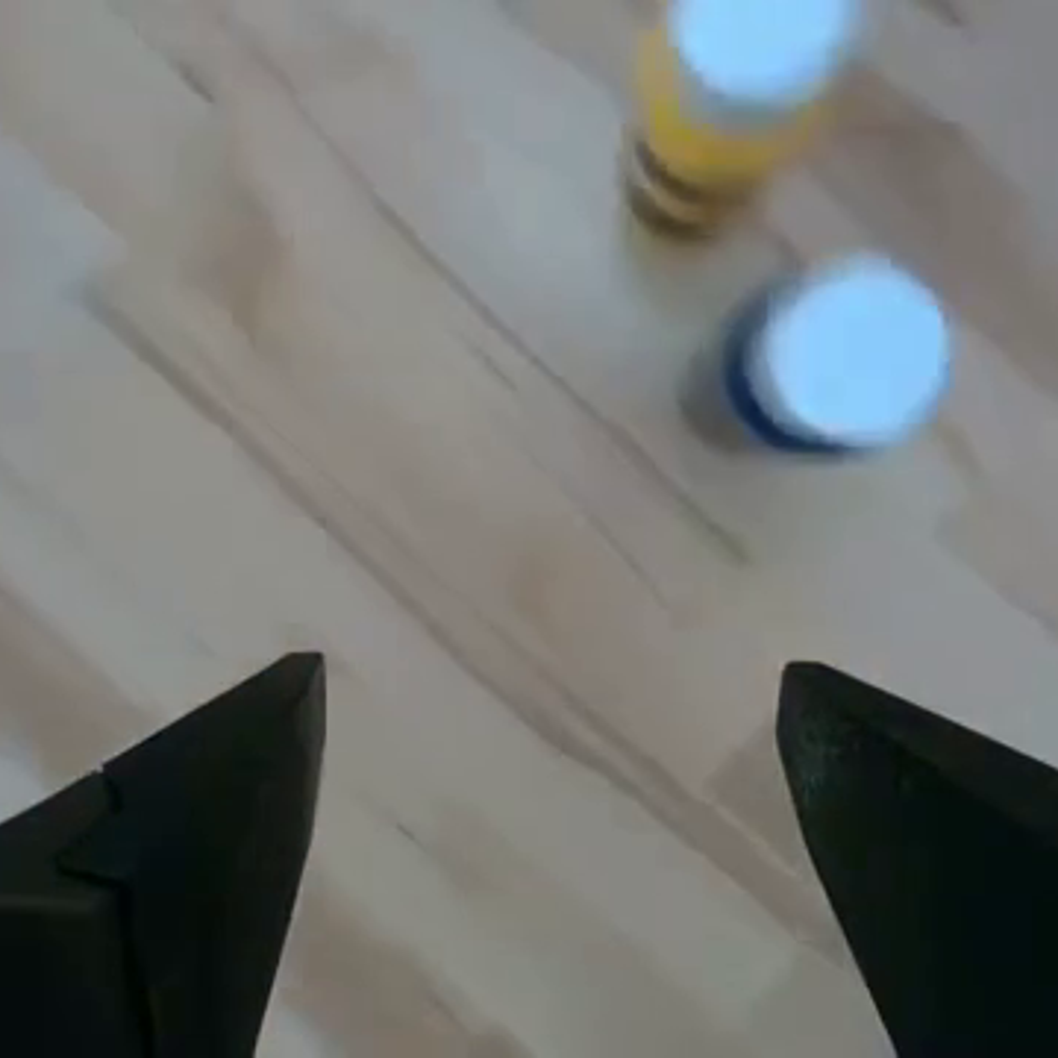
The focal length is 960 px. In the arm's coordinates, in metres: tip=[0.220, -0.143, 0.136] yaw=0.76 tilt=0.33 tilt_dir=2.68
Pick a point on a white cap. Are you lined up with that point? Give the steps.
White cap: at (850, 357)
Going straight down, the gripper lands at: (574, 577)
Error right in the picture ≈ 0.043 m
Error up in the picture ≈ 0.044 m
Picture right, in the arm's axes = (cos(yaw), sin(yaw)) = (cos(0.76), sin(0.76)) = (0.725, 0.689)
Picture up, in the arm's axes = (-sin(yaw), cos(yaw)) = (-0.689, 0.725)
Move = error right × picture right + error up × picture up = 0.043 × (0.725, 0.689) + 0.044 × (-0.689, 0.725) = (0.001, 0.062) m
New position = tip + move = (0.220, -0.143) + (0.001, 0.062) = (0.221, -0.081) m
Length of the move = √(0.001² + 0.062²) = 0.062 m
Lined up (within 0.02 m)? 0.062 ≥ 0.02, so no
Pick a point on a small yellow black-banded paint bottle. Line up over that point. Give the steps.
Small yellow black-banded paint bottle: at (745, 57)
Going straight down, the gripper lands at: (574, 577)
Error right in the picture ≈ 0.027 m
Error up in the picture ≈ 0.089 m
Picture right, in the arm's axes = (cos(yaw), sin(yaw)) = (cos(0.76), sin(0.76)) = (0.725, 0.689)
Picture up, in the arm's axes = (-sin(yaw), cos(yaw)) = (-0.689, 0.725)
Move = error right × picture right + error up × picture up = 0.027 × (0.725, 0.689) + 0.089 × (-0.689, 0.725) = (-0.042, 0.083) m
New position = tip + move = (0.220, -0.143) + (-0.042, 0.083) = (0.178, -0.060) m
Length of the move = √((-0.042)² + 0.083²) = 0.093 m
Lined up before the move (within 0.02 m)? 0.093 ≥ 0.02, so no
